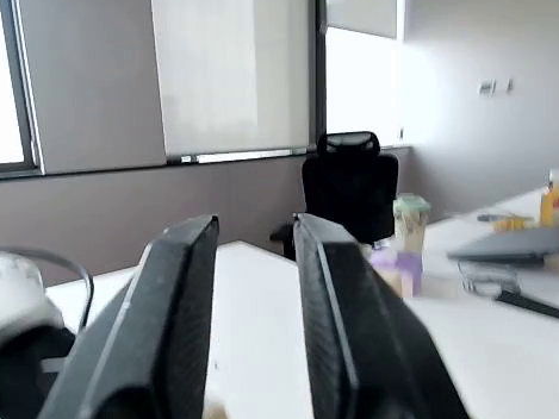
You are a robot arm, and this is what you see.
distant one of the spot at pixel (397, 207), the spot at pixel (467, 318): spot at pixel (397, 207)
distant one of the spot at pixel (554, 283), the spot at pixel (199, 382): spot at pixel (554, 283)
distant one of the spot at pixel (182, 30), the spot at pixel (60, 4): spot at pixel (182, 30)
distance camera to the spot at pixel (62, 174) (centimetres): 127.1
